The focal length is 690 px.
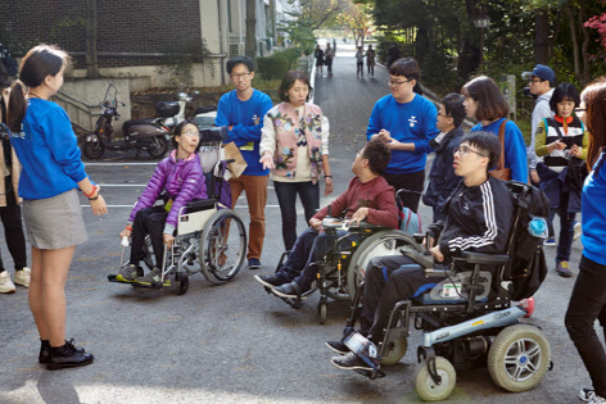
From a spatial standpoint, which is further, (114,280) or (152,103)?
(152,103)

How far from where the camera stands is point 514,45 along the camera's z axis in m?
23.4

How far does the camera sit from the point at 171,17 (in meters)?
20.9

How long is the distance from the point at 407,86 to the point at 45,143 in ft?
9.44

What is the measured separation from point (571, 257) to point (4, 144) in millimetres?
5540

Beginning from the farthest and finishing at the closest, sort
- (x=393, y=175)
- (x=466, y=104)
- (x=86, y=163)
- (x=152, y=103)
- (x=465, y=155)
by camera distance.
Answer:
(x=152, y=103), (x=86, y=163), (x=393, y=175), (x=466, y=104), (x=465, y=155)

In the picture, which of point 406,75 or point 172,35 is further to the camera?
point 172,35

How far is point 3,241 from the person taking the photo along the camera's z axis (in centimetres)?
819

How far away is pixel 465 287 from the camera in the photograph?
4.00m

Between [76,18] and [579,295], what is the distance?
64.2ft

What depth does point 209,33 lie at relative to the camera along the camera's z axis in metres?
21.0

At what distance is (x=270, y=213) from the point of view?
9.48 meters

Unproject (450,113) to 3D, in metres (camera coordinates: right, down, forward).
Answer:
(1.13, -0.68, 5.26)

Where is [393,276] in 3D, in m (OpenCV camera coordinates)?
(0.53, 0.44, 4.10)

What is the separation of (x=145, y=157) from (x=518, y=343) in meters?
12.4

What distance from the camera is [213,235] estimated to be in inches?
242

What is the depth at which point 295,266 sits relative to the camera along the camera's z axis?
5.44 metres

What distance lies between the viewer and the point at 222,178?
250 inches

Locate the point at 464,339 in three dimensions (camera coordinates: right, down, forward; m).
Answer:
(0.95, 0.80, 4.07)

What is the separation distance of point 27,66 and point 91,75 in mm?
15332

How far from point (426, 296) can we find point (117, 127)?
15.0 meters

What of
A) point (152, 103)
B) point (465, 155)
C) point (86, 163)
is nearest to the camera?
point (465, 155)
